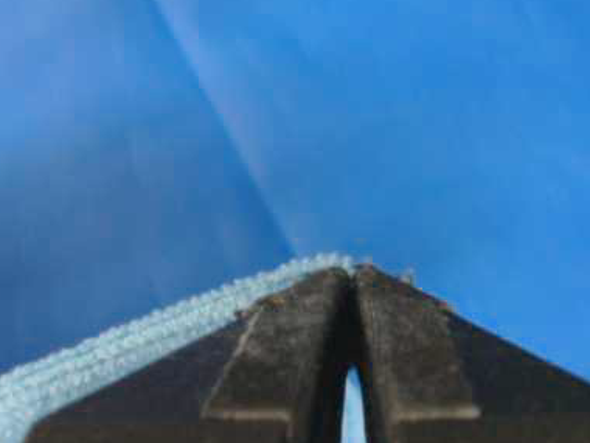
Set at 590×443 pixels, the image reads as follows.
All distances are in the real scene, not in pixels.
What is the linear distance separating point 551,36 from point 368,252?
0.107 metres

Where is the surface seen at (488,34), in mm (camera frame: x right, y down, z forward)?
(69, -67, 358)

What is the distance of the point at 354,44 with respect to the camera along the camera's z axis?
0.355 metres

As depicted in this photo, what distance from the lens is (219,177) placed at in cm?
33.6

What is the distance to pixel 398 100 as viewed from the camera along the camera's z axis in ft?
1.141

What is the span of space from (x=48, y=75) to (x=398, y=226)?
0.420 feet

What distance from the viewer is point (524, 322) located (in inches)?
12.60

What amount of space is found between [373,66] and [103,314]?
4.92 inches

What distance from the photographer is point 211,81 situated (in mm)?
349

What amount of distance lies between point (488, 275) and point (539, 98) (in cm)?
6.9

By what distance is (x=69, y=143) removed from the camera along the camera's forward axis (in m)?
0.339

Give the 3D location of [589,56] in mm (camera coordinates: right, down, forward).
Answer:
(105, -59, 356)

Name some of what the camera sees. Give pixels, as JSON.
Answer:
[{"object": "towel", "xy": [64, 386]}]

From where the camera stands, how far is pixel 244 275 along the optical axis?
32.4cm

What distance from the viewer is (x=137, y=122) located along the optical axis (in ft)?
1.123
